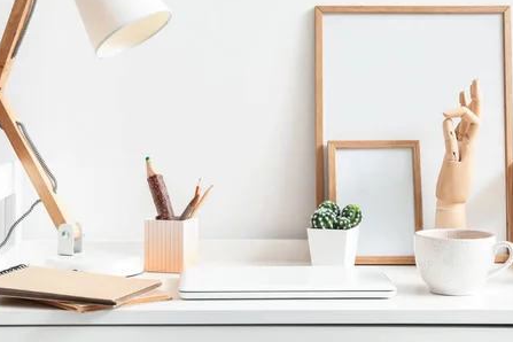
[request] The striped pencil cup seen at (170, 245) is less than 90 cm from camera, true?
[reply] No
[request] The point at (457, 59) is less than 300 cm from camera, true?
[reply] Yes
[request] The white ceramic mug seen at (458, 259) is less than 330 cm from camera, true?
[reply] Yes
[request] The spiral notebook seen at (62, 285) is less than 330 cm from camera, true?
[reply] Yes
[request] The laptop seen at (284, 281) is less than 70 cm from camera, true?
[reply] No
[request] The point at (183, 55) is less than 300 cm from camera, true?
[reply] Yes
